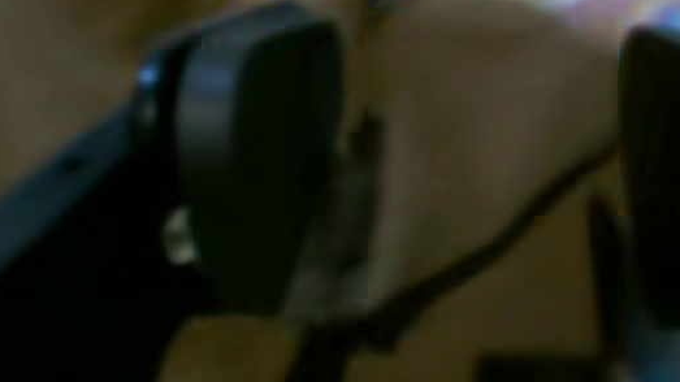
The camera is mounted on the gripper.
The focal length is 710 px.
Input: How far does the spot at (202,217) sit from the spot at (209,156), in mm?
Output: ~8 mm
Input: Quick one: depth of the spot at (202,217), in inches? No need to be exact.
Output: ~3 in
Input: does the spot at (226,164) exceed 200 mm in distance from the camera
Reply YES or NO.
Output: NO
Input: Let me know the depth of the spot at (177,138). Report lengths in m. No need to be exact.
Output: ~0.08 m
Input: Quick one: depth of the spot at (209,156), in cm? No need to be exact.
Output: ~8 cm
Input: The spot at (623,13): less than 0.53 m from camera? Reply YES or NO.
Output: YES
